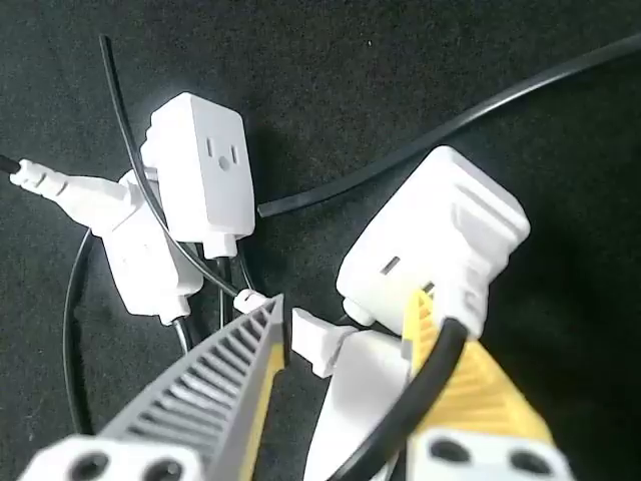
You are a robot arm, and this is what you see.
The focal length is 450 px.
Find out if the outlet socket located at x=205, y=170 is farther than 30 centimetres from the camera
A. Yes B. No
B.
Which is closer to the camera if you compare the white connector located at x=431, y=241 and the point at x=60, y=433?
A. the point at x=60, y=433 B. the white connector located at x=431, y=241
B.
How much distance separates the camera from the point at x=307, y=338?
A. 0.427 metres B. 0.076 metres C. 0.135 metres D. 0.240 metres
C.
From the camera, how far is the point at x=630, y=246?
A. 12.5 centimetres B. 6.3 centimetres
A.
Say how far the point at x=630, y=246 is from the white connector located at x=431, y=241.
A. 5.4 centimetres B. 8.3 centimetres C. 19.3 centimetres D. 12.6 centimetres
A.
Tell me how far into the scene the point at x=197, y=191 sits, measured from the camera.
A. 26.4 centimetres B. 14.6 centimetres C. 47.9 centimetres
B.
